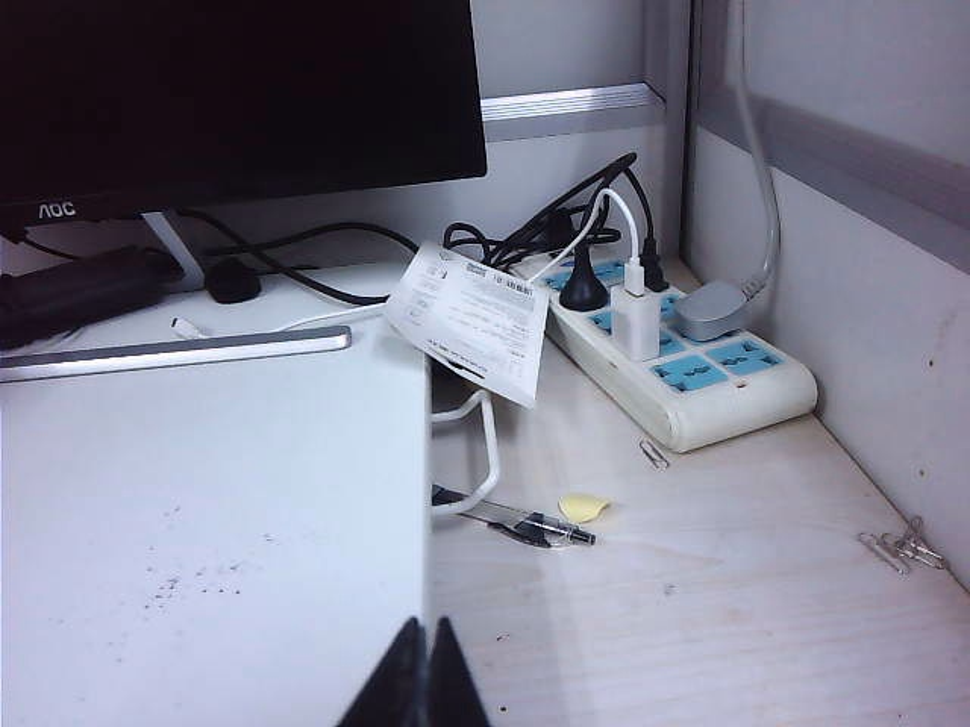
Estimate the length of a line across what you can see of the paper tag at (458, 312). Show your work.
True size ~ 10.5 cm
Edge pixels: (397, 285), (542, 351)
Size in the image = sqrt((542 - 397)**2 + (351 - 285)**2) = 159 px
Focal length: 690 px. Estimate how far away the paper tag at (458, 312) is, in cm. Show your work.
Distance from the camera = focal length * true size / size in the image = 690 * 10.5 / 159 = 45.6 cm
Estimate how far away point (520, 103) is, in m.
0.601
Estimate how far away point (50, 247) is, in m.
0.564
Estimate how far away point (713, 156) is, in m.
0.551
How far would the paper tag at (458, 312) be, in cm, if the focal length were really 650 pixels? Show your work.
Distance from the camera = focal length * true size / size in the image = 650 * 10.5 / 159 = 42.9 cm
